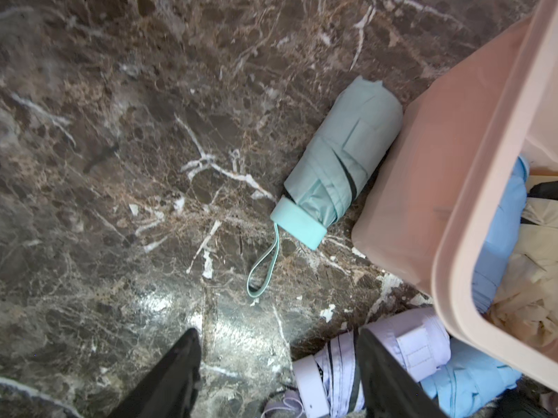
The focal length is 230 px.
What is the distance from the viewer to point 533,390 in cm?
31.3

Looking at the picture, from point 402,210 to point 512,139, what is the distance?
0.07 m

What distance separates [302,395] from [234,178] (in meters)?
0.20

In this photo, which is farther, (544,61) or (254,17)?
(254,17)

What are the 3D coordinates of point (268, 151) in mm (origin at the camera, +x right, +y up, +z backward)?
(-12, 54, -237)

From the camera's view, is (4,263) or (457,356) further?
(457,356)

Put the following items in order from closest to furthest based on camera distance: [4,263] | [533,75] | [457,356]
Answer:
1. [533,75]
2. [4,263]
3. [457,356]

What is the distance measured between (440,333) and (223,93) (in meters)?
0.31

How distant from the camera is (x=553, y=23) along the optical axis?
4.51 inches

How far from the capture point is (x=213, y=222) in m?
0.23

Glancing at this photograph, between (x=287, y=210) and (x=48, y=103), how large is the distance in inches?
8.81

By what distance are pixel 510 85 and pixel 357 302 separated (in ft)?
0.69

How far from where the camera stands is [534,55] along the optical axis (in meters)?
0.11

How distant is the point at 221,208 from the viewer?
22.9 cm

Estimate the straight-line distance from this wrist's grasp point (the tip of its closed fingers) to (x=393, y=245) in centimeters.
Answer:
10.9

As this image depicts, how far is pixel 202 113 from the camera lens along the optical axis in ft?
0.74

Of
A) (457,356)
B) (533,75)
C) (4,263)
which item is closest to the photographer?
(533,75)

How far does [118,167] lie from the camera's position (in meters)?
0.21

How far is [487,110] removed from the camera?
0.440ft

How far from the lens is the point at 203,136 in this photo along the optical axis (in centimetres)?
22.5

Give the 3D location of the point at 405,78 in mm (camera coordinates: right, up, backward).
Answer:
(143, 138, -265)

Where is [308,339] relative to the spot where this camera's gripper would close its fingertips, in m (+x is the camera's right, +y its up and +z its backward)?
(0.032, -0.080, -0.154)

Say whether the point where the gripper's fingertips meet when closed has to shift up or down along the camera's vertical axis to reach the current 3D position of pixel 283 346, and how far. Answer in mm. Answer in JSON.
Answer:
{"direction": "down", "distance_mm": 84}

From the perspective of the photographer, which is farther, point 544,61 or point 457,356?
point 457,356

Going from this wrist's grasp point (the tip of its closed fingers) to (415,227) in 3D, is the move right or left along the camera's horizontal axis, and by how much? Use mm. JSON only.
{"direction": "right", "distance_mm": 87}

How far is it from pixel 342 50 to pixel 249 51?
99 millimetres

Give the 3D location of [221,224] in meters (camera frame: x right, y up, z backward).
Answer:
(-0.056, -0.014, -0.230)
